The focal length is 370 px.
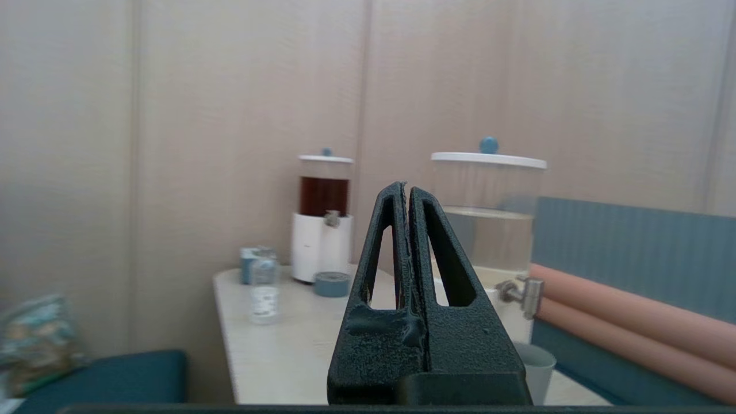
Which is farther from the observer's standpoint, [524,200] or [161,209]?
[161,209]

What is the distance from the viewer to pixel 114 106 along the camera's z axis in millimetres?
1247

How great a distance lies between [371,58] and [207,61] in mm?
652

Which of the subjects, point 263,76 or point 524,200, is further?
point 263,76

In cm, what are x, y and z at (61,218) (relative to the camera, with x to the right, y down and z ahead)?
(-100.9, 2.2, 121.8)

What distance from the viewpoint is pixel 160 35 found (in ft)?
4.208

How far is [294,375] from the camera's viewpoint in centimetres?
74.8

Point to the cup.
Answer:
(538, 368)

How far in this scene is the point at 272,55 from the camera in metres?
1.442

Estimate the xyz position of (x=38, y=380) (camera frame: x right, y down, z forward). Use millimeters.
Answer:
(-987, 503, 1110)

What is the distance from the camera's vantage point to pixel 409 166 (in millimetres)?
1725

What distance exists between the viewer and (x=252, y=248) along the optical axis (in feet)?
4.807

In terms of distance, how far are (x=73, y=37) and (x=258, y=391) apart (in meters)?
1.256

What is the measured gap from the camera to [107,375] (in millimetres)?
1195

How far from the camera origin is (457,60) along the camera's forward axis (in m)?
1.704

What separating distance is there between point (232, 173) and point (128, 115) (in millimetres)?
385

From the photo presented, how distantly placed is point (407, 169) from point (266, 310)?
0.972 meters

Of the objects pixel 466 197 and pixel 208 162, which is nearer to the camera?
pixel 466 197
